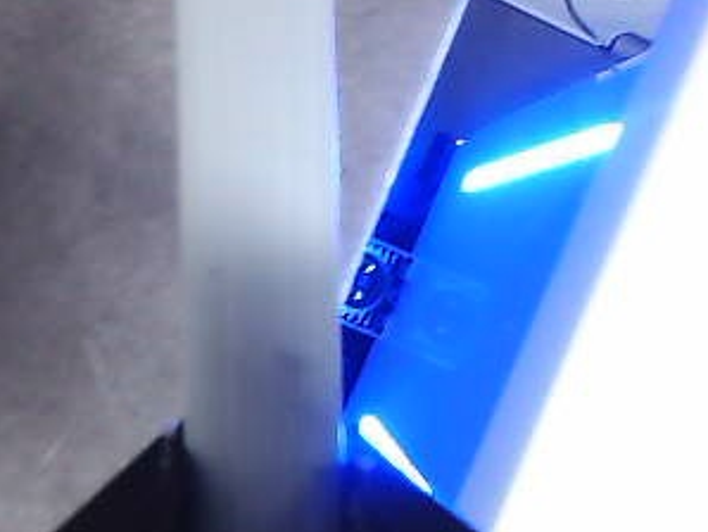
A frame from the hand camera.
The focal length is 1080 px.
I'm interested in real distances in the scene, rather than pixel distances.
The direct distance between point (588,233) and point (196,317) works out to 0.152 metres.
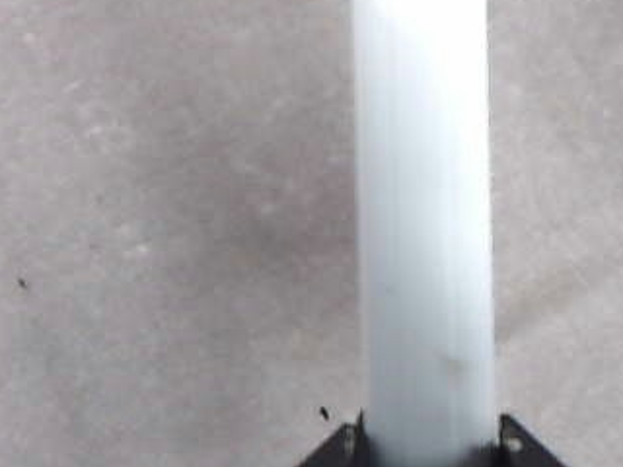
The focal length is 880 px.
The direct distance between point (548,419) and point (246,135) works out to 0.168 metres.
